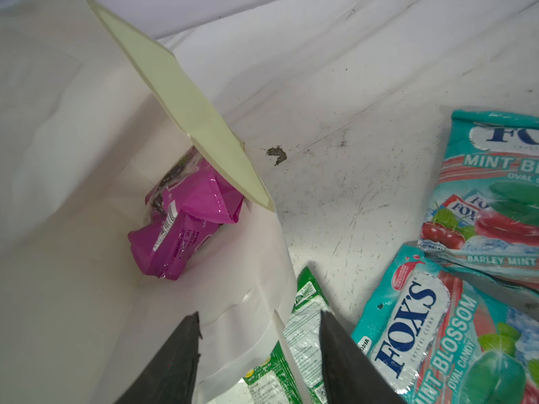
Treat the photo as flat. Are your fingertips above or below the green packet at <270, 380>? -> above
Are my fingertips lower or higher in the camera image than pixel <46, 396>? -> higher
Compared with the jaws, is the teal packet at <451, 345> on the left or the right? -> right
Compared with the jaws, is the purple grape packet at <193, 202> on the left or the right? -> left
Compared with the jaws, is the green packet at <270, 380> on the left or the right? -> right
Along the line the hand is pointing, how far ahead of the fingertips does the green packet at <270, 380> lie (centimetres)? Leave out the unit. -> 6.5
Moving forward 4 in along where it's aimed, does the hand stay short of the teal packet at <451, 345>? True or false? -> false
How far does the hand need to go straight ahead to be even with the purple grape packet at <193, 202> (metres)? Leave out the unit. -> 0.119
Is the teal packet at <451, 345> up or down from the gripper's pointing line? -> down
